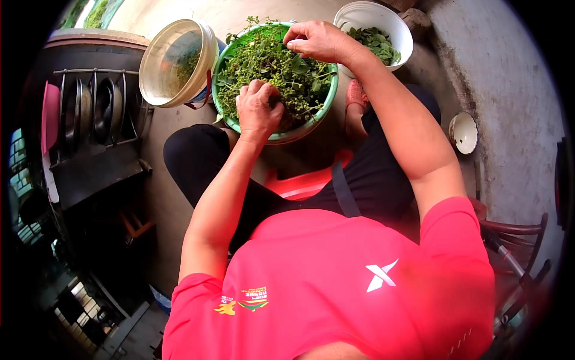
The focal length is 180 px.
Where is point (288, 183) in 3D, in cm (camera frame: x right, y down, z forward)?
(-0.2, 0.2, 57.7)

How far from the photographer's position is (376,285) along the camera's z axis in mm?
156

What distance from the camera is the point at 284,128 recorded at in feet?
1.403

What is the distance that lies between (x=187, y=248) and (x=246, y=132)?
0.237 metres

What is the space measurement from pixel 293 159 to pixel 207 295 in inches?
27.28

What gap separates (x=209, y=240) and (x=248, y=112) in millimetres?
239

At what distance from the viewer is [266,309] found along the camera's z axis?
16.3cm

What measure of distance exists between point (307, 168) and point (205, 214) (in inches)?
23.28

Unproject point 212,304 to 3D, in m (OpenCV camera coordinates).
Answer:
(-0.092, 0.145, 0.171)

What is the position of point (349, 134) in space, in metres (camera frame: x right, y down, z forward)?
(0.224, -0.182, 0.641)

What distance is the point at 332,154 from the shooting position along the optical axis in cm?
78.0

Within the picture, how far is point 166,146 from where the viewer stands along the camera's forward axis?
1.078 ft

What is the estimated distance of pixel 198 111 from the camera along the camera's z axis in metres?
0.781

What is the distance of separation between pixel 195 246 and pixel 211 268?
4.5 cm

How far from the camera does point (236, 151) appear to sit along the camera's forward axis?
33.7 cm

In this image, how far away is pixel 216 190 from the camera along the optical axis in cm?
30.0

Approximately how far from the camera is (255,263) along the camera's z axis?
218 millimetres
